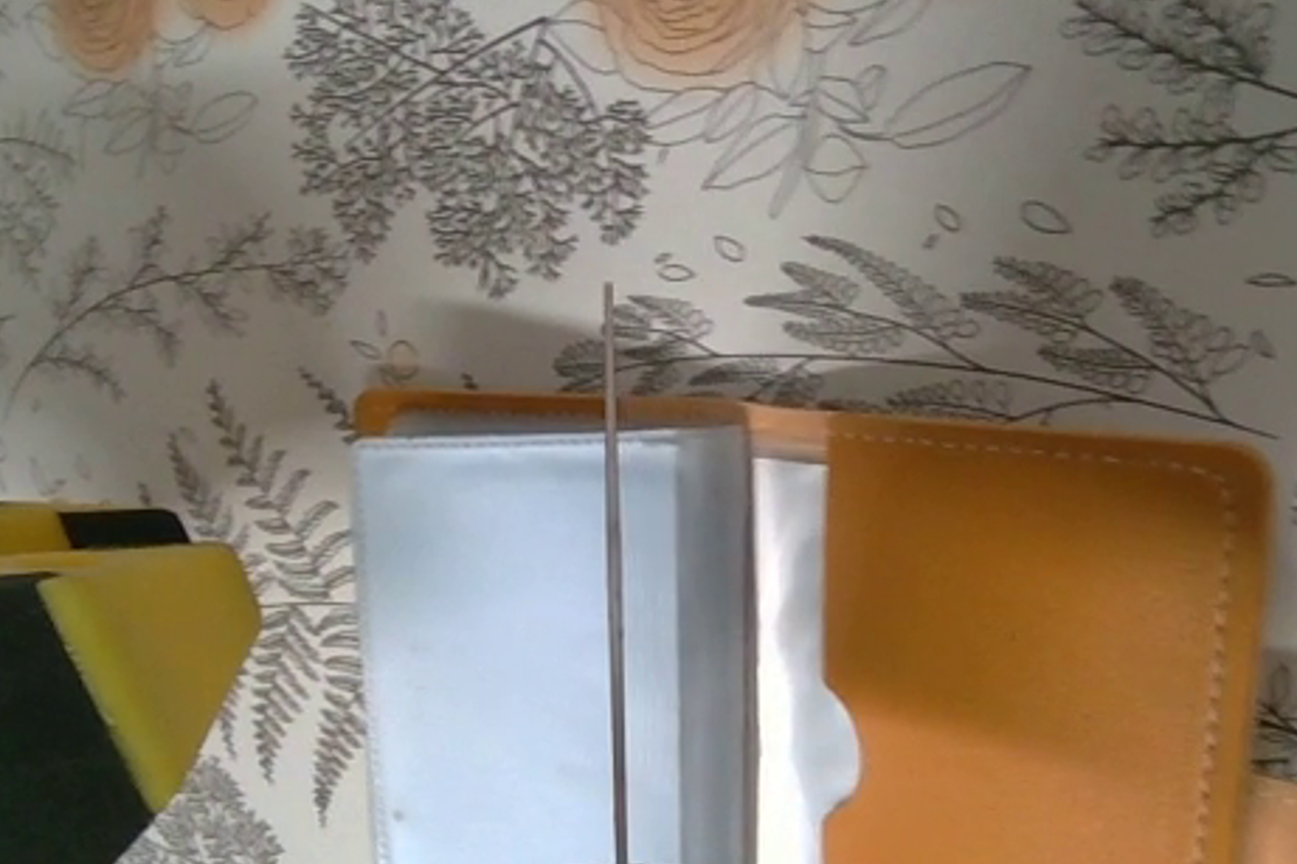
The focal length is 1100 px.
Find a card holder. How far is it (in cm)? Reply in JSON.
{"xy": [1062, 834], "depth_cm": 15.4}
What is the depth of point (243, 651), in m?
0.171
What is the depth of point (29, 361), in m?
0.278
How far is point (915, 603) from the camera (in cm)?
15.8
